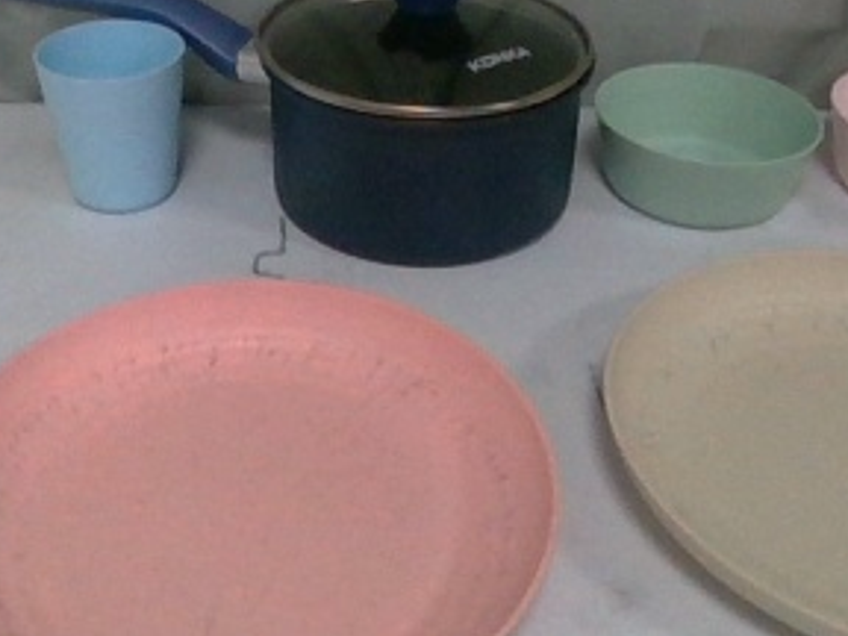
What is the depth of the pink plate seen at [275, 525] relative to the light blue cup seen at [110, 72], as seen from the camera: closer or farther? closer
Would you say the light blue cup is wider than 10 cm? no
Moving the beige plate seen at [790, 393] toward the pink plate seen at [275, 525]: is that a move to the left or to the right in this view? left
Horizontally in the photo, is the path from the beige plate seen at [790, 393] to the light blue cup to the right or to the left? left
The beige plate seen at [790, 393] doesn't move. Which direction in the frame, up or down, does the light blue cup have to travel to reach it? down
